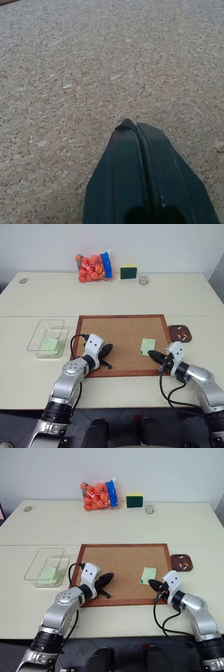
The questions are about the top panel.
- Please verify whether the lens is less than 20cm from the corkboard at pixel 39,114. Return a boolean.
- True
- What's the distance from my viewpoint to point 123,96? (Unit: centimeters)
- 12.2cm
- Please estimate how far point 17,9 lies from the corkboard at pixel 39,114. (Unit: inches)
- 4.2in
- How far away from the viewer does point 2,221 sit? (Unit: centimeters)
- 8.4cm
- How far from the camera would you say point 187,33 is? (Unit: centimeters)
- 15.9cm
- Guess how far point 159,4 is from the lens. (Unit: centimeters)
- 18.5cm
